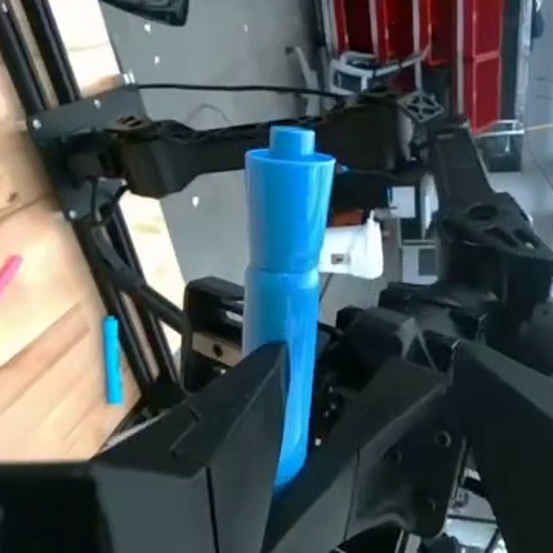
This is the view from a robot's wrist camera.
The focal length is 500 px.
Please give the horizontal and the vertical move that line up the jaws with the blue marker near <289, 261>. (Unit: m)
left: 0.018, then up: 0.023
